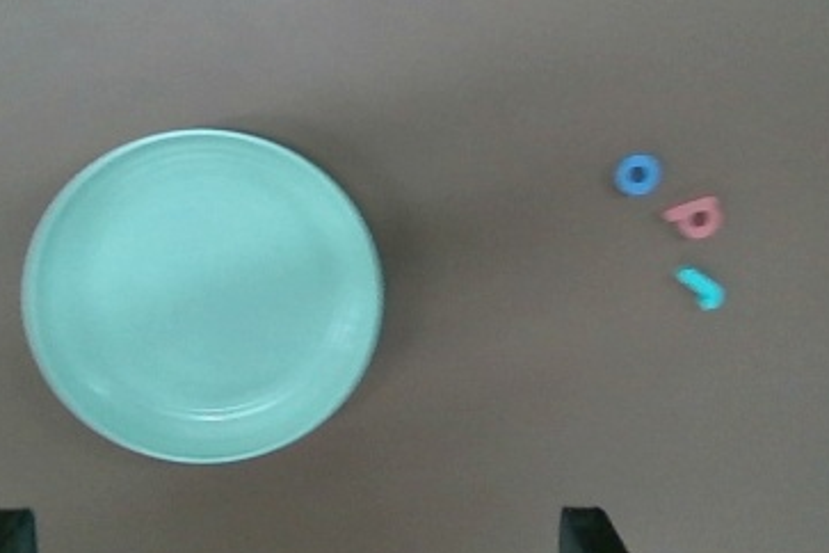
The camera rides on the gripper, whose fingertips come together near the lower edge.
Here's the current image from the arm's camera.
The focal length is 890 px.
* **the plate at <204, 291> camera range:** 52.0cm
* **lateral correction for the plate at <204, 291>:** left
